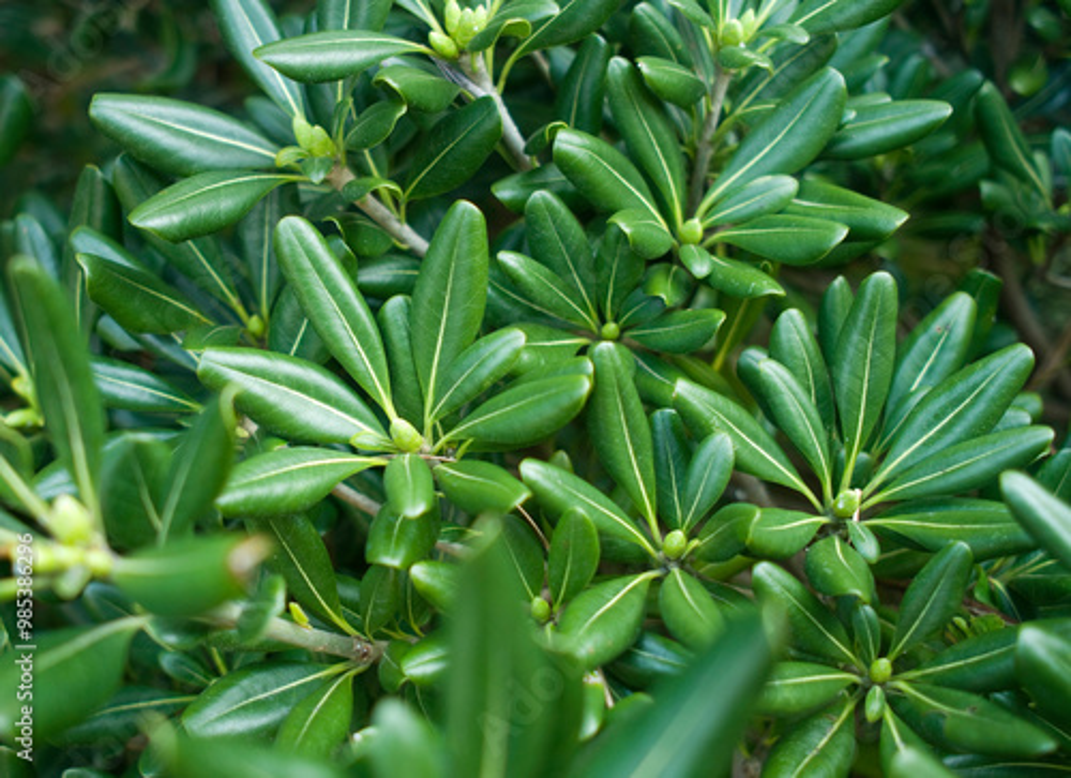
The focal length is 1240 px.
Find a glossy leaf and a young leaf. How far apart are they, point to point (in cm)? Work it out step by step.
Glossy leaf: at (335, 307), depth ≈ 39.0 cm
Young leaf: at (63, 376), depth ≈ 31.4 cm
Difference in the image plane ≈ 6.1 cm
Depth difference = 39.0 - 31.4 = 7.6 cm
Distance = √(difference in the image plane² + depth difference²) = √(6.1² + 7.6²) = 9.7 cm
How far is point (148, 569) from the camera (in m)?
0.295
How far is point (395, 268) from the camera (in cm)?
44.7
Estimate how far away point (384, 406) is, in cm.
39.9
